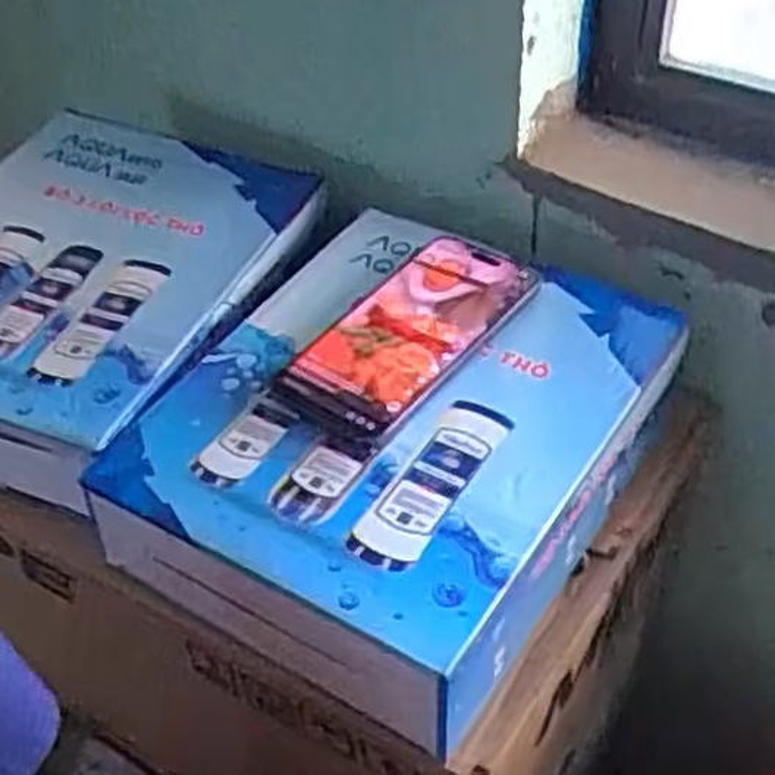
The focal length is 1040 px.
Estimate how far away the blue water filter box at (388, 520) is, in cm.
58.0
